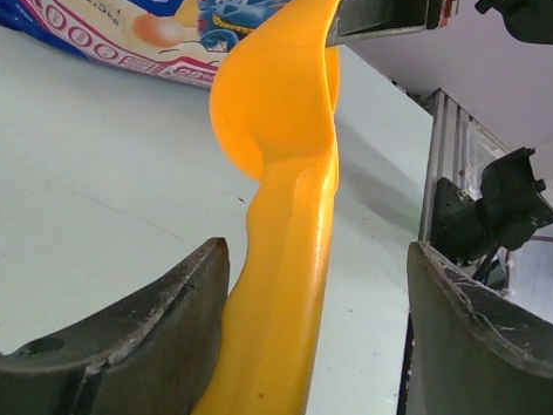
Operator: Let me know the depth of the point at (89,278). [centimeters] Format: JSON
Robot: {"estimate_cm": 37.4}
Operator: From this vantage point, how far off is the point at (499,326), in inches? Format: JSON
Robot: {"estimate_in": 3.2}
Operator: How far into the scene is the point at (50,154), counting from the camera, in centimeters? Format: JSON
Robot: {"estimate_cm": 40.5}
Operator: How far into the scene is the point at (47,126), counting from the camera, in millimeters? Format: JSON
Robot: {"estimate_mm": 414}
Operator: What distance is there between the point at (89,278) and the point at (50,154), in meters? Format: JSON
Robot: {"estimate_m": 0.105}
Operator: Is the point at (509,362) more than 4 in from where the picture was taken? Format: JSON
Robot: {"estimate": false}
